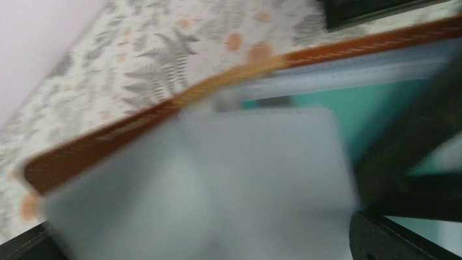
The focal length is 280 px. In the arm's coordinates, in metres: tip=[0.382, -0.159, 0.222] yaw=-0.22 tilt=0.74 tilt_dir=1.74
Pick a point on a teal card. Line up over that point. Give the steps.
Teal card: at (328, 101)
Going straight down, the gripper lands at: (228, 221)
Offset right in the picture ≈ 0.038 m
Offset up in the picture ≈ 0.036 m
Picture right, in the arm's axes = (cos(yaw), sin(yaw)) = (cos(-0.22), sin(-0.22)) = (0.976, -0.218)
Picture up, in the arm's axes = (-sin(yaw), cos(yaw)) = (0.218, 0.976)
Move = offset right × picture right + offset up × picture up = 0.038 × (0.976, -0.218) + 0.036 × (0.218, 0.976) = (0.045, 0.027) m
New position = tip + move = (0.382, -0.159) + (0.045, 0.027) = (0.427, -0.132) m
Distance to move = √(0.045² + 0.027²) = 0.052 m
Already lined up (within 0.02 m)? 0.052 ≥ 0.02, so no
